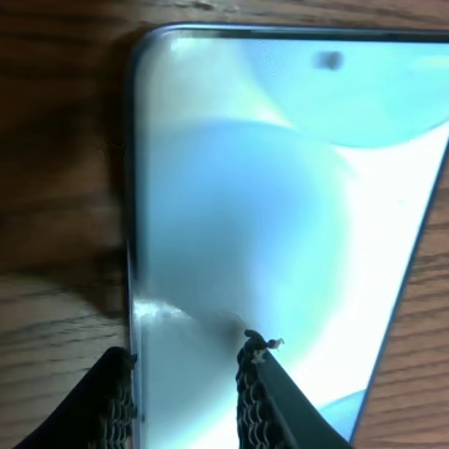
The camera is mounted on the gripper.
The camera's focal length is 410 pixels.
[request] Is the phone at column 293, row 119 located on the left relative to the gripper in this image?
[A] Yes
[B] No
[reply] [B] No
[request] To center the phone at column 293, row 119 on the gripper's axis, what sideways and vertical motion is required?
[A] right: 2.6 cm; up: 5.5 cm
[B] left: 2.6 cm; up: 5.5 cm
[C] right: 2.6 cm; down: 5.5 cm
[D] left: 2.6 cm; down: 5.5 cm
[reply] [A] right: 2.6 cm; up: 5.5 cm
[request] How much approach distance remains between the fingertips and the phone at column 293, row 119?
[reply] 1.5 cm
